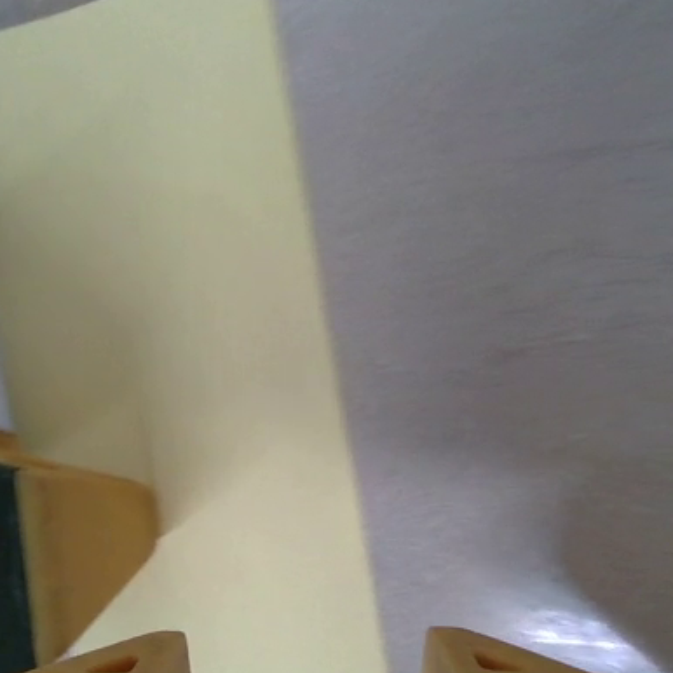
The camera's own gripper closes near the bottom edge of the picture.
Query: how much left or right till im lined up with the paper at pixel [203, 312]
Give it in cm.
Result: left by 2.2 cm
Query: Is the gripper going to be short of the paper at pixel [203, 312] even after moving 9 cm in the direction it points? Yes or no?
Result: no
